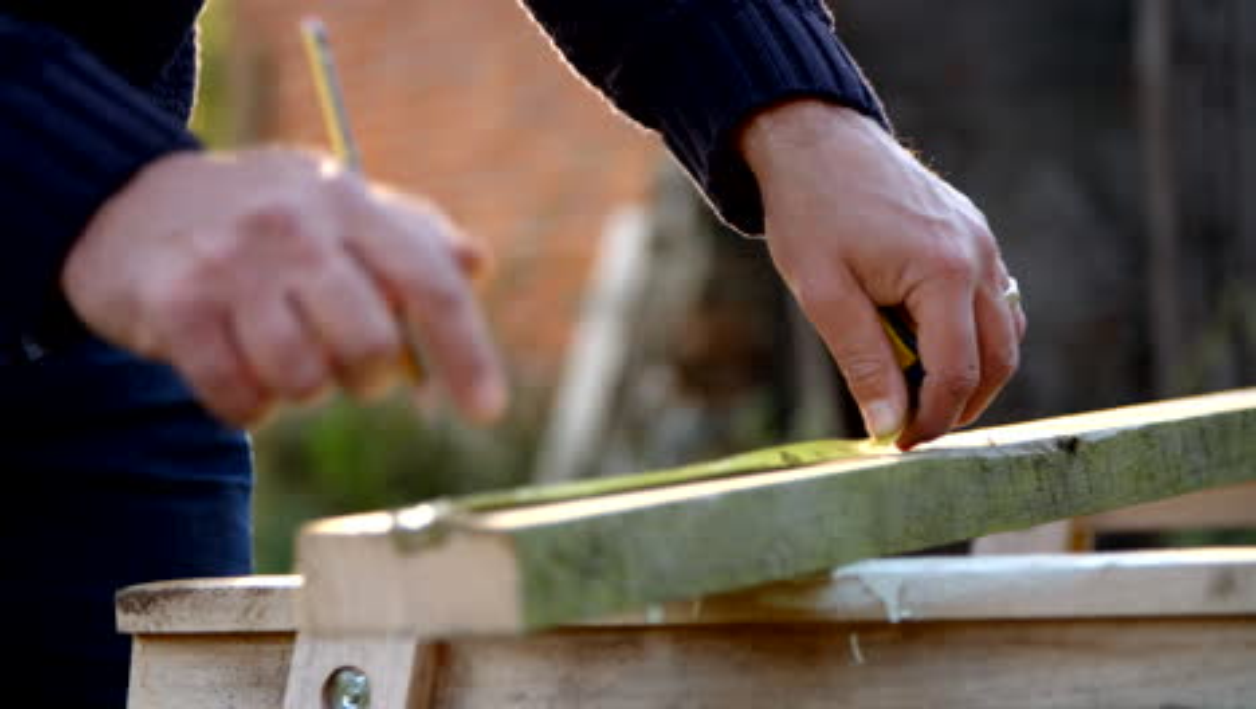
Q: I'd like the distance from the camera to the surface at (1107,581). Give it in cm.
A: Roughly 117.8 centimeters.
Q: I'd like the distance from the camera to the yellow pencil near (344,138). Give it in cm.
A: Roughly 108.2 centimeters.
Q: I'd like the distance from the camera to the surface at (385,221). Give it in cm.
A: Roughly 96.1 centimeters.
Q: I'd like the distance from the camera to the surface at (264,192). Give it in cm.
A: Roughly 96.0 centimeters.
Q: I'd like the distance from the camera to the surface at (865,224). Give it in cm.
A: Roughly 129.6 centimeters.
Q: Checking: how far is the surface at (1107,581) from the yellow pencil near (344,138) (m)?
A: About 0.367 meters apart.
